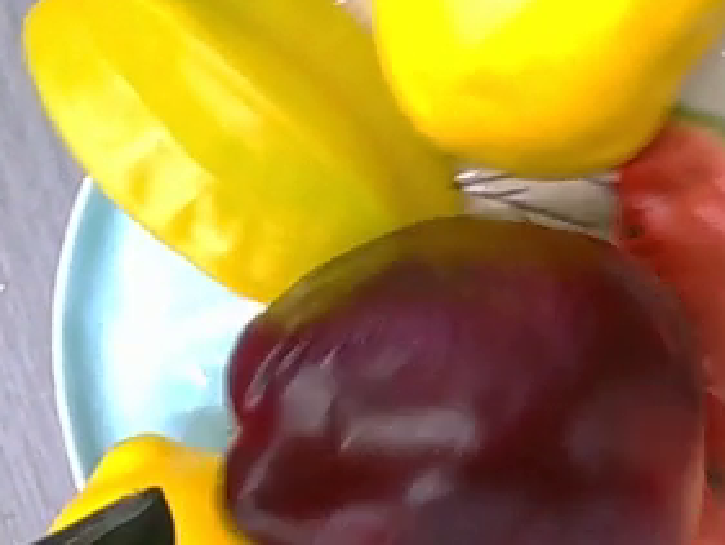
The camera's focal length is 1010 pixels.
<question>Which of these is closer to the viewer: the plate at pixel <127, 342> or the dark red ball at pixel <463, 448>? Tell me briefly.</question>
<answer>The dark red ball is in front.</answer>
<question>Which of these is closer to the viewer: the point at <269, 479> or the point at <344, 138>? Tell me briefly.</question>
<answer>The point at <269, 479> is in front.</answer>
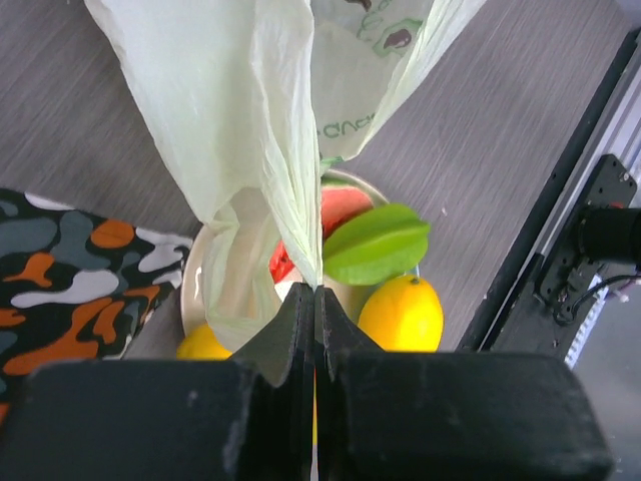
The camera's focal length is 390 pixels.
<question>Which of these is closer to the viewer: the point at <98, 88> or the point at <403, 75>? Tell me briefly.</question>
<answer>The point at <403, 75> is in front.</answer>
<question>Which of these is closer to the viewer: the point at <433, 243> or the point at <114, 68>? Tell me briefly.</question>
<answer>The point at <114, 68> is in front.</answer>
